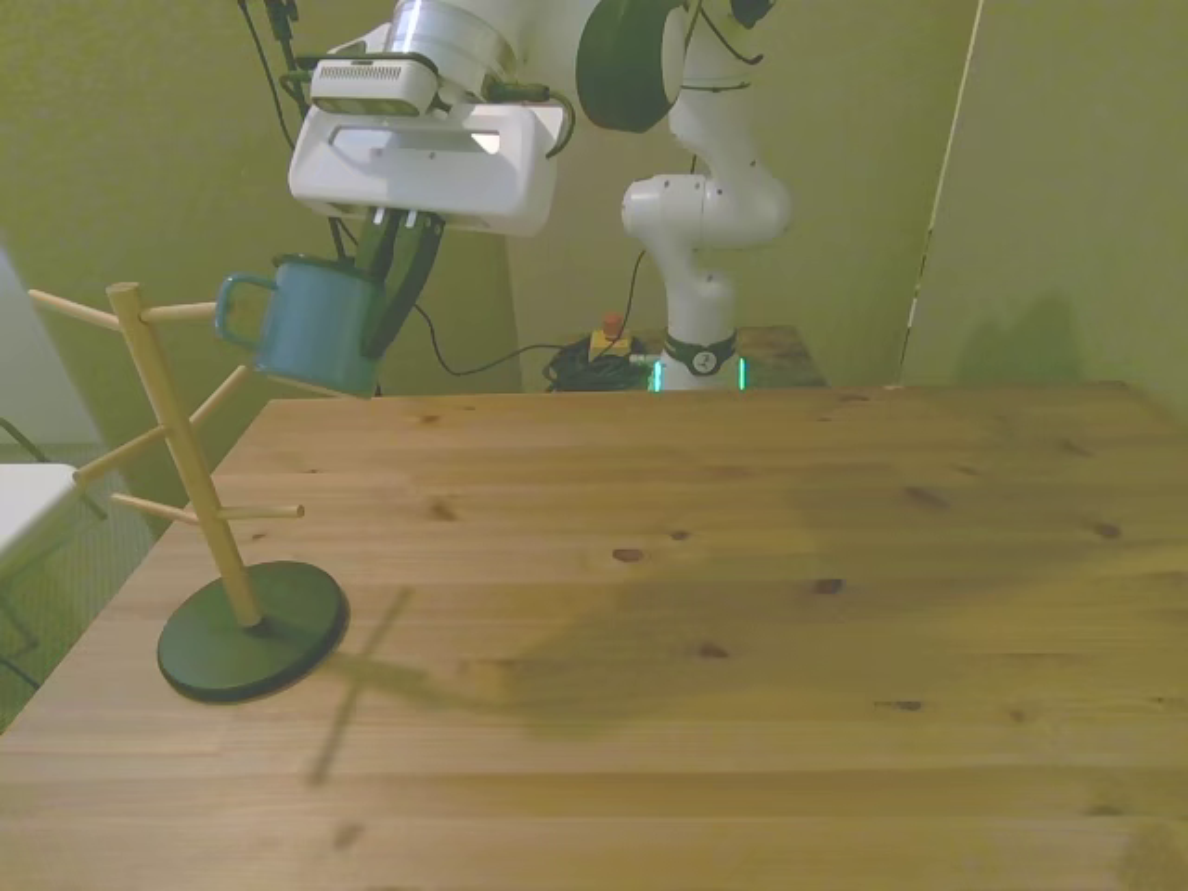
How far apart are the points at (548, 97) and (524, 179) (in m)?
0.064
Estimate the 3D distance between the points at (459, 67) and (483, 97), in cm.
2.3
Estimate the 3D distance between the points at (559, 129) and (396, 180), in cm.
11.3
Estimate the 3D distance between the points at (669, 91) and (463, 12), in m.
0.162
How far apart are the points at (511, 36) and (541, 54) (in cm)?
5.1
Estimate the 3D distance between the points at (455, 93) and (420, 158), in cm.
4.8
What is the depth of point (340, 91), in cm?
49.7
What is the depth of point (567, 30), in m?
0.522
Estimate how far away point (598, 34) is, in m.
0.512
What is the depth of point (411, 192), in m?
0.474
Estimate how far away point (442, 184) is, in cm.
46.5
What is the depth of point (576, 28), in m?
0.519
